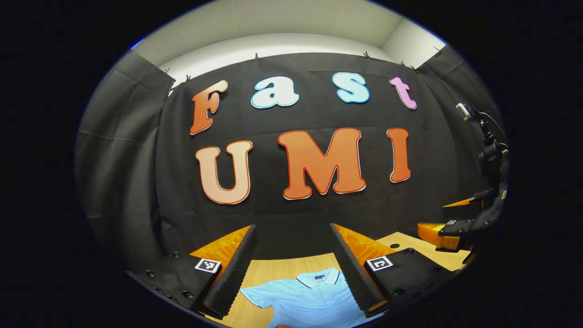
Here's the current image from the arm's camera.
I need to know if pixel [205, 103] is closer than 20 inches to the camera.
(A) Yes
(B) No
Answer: (B)
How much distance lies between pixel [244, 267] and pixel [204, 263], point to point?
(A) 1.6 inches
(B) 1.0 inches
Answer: (A)
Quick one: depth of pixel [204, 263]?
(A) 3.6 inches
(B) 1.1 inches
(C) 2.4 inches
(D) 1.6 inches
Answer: (C)
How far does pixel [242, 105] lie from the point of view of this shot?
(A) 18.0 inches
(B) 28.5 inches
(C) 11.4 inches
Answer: (B)
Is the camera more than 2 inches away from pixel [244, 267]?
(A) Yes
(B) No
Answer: (A)
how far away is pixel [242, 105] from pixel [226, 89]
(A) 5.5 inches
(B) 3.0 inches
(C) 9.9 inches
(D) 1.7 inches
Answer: (C)
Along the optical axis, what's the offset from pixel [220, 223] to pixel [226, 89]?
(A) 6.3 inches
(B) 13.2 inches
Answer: (A)
